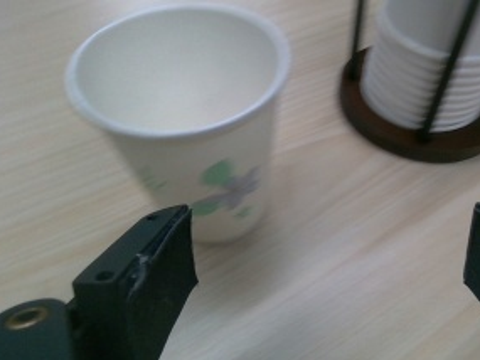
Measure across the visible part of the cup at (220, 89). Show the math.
True size ≈ 7.2 cm
Edge pixels: (130, 167), (283, 36)
Size in pixels = sqrt((283 - 130)^2 + (167 - 36)^2) = 201 px
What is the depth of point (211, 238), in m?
0.165
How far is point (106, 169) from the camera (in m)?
0.197
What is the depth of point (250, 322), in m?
0.152
